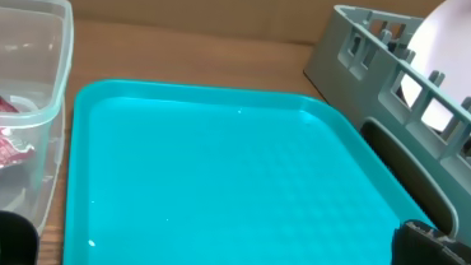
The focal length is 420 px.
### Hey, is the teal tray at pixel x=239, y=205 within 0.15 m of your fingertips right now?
no

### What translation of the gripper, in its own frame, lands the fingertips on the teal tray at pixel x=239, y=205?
right by 0.035 m, down by 0.163 m, forward by 0.194 m

